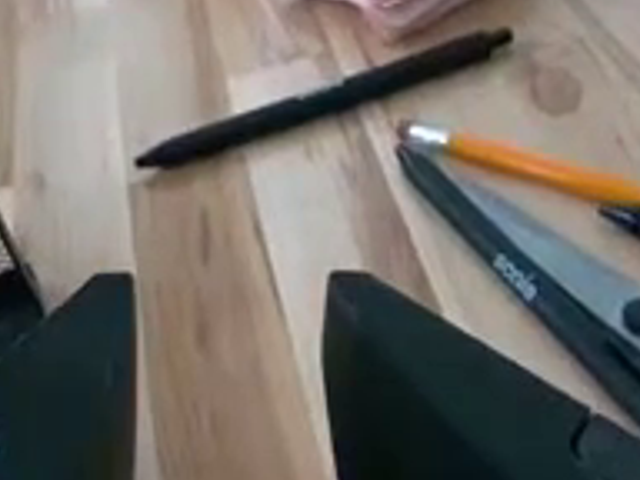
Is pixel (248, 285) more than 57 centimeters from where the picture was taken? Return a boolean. False
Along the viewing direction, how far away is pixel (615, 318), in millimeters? Close to 305 millimeters.
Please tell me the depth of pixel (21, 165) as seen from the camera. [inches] Roughly 16.1 inches.
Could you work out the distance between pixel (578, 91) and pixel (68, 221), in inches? ~7.2 inches
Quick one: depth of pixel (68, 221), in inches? Close to 14.9 inches.
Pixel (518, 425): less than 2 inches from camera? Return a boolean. False
